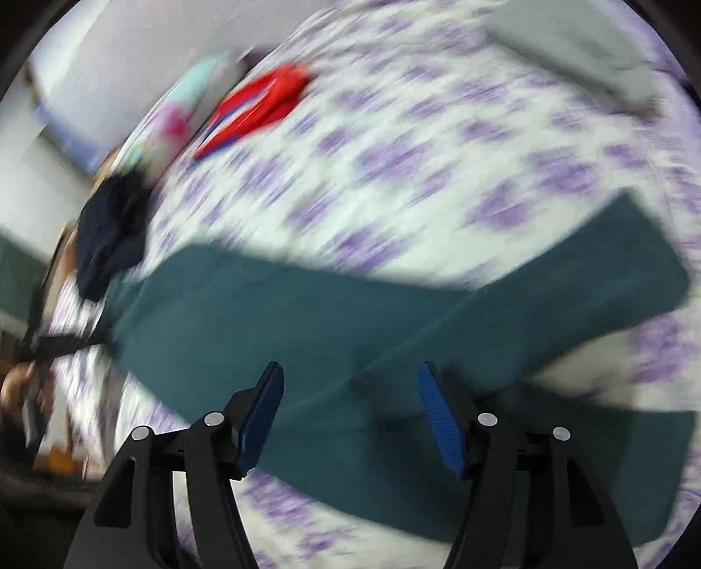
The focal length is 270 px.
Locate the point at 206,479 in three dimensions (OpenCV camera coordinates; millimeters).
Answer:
(-36, 44, 48)

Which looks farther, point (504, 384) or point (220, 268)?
point (220, 268)

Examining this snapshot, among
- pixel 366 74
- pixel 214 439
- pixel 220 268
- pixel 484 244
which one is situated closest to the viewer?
pixel 214 439

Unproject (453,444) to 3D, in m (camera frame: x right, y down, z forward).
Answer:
(0.031, 0.045, 0.071)

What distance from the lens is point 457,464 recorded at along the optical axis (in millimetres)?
64

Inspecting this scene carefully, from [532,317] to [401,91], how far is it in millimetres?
300

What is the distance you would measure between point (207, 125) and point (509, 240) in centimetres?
65.2

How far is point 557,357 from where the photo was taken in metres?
0.122

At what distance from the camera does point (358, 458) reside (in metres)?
0.144

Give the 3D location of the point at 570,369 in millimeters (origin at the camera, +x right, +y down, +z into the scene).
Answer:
(130, 42, 117)

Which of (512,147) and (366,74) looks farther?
(366,74)

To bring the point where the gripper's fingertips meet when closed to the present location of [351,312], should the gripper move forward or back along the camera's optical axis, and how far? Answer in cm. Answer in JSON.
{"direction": "forward", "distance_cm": 4.8}

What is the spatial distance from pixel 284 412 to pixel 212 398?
0.075 m

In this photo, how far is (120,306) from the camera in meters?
0.320

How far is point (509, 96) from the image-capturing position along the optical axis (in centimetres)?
20.4

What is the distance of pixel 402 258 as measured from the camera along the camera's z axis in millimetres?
184

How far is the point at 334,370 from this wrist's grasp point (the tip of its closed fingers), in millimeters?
42

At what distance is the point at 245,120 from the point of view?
0.360 meters

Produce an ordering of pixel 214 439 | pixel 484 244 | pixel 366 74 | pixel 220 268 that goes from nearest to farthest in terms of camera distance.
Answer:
1. pixel 214 439
2. pixel 484 244
3. pixel 220 268
4. pixel 366 74

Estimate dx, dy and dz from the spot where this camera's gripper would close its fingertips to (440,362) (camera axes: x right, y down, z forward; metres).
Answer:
(0.050, 0.000, 0.018)

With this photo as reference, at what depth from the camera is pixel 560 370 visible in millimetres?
120

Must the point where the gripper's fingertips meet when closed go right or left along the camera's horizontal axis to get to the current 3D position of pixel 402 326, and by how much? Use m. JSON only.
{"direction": "right", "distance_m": 0.030}

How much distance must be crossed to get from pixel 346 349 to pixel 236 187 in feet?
0.849

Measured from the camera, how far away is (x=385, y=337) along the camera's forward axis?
0.537ft

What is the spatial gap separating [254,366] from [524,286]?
19.5cm

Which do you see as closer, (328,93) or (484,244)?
(484,244)

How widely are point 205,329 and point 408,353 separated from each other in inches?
7.06
